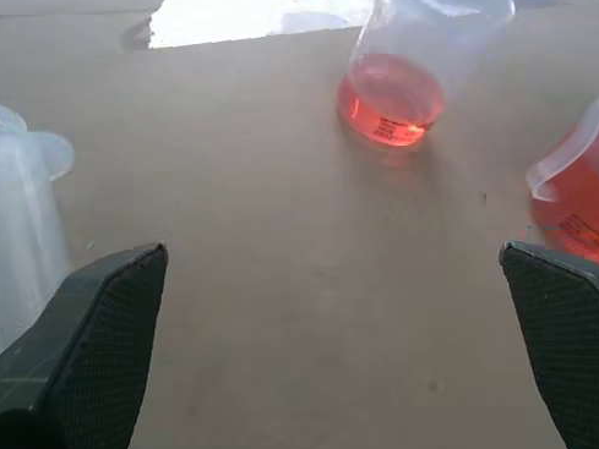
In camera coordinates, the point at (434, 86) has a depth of 28.1 centimeters.
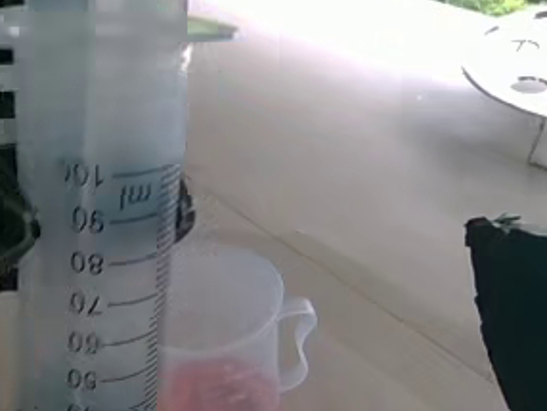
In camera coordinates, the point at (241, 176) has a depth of 60.3 centimeters.
